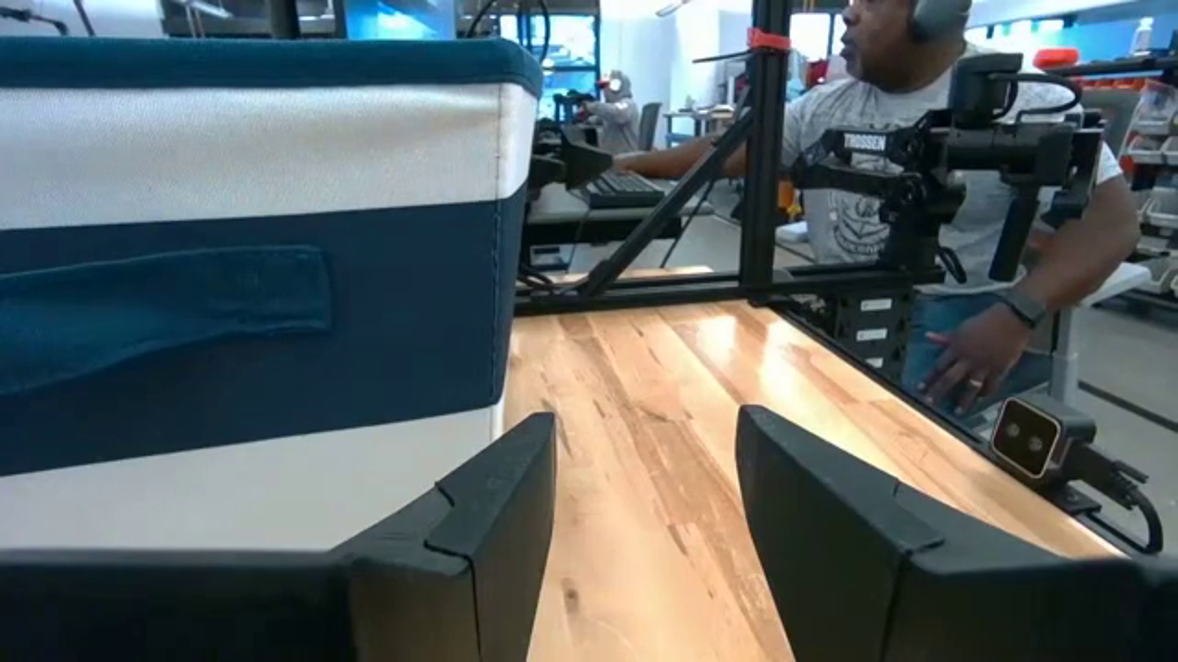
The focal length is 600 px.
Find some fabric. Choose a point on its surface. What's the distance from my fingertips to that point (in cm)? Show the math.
Where the fingertips would meet: at (649, 441), depth ≈ 11.0 cm
Fabric: at (96, 313), depth ≈ 14.2 cm
Forward = object depth − fingertip depth = 14.2 − 11.0 = 3.2 cm
Right of the fingertips ≈ -13.0 cm
Down from the fingertips ≈ -2.5 cm
Total distance = √(forward² + right² + down²) = √(3.2² + (-13.0)² + (-2.5)²) = 13.6 cm
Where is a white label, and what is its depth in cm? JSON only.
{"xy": [873, 304], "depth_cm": 81.8}
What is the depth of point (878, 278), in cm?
80.6
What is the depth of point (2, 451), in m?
0.152
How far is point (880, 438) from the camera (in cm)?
43.9
